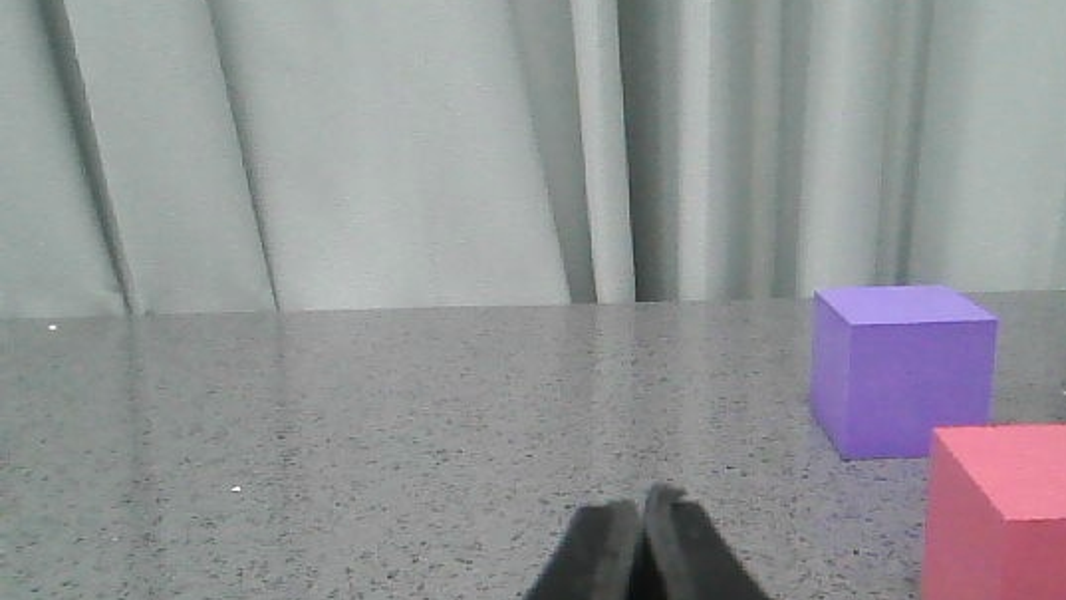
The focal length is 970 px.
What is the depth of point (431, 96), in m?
0.621
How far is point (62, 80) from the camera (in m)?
0.614
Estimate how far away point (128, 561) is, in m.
0.343
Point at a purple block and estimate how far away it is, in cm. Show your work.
Location: (902, 354)
Endpoints: (812, 372), (991, 372)
Apparent size = 991 − 812 = 179 px
Real size ≈ 7.9 cm
Distance = focal length × real size / apparent size = 970 × 7.9 / 179 = 42.8 cm
